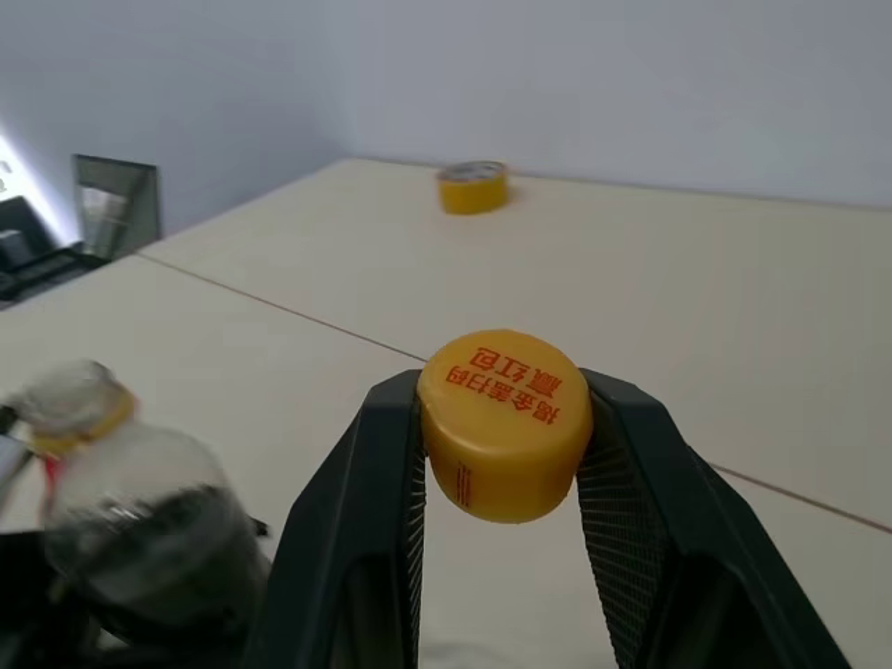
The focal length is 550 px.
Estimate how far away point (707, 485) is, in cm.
6.5
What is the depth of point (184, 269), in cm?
62.3
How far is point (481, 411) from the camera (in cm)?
8.0
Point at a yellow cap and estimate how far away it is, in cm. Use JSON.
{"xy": [506, 404], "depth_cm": 8.1}
